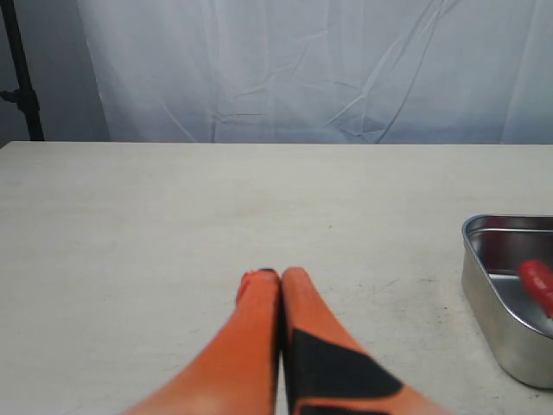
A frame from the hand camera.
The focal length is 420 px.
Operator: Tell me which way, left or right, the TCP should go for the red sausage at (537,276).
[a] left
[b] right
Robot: [b]
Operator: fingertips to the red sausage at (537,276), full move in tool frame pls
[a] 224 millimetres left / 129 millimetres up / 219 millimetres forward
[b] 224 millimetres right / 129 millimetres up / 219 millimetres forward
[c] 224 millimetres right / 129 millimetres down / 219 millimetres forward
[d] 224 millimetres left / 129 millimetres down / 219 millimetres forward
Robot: [c]
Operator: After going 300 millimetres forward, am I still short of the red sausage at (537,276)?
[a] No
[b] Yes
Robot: [a]
